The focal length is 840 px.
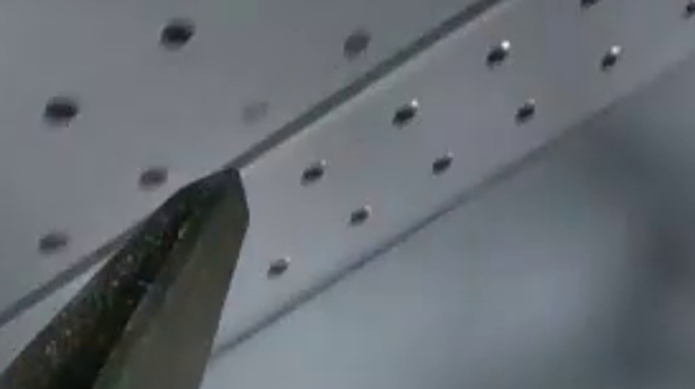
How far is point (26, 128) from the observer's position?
6.31 inches

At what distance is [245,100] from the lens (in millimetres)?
172

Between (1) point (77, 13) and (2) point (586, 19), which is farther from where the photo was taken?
(2) point (586, 19)

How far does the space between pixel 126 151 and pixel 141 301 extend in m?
0.074

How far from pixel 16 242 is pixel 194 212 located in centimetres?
7.5

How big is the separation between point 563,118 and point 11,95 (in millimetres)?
124

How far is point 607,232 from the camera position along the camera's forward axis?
0.647 ft

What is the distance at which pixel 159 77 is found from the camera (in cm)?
16.2

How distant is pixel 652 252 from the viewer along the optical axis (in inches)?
7.48

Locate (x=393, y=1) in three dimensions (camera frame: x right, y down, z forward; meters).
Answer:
(0.009, -0.037, 0.166)

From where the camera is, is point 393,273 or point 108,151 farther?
point 393,273

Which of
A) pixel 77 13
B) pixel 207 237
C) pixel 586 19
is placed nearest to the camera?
pixel 207 237

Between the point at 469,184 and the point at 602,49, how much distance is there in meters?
0.048

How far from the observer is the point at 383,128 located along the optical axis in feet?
0.626

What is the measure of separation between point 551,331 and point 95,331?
0.400 ft

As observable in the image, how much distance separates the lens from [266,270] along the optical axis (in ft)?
0.700

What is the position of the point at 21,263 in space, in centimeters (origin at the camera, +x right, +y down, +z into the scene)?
(-6.5, 1.4, 18.4)

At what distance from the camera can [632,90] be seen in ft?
0.689

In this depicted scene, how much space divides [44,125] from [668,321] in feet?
0.436

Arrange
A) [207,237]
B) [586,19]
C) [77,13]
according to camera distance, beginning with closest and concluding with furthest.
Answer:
[207,237], [77,13], [586,19]

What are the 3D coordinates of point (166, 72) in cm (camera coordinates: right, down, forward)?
(-3.1, -2.2, 16.1)

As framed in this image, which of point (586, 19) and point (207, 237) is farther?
point (586, 19)

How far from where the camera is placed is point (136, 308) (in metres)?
0.102
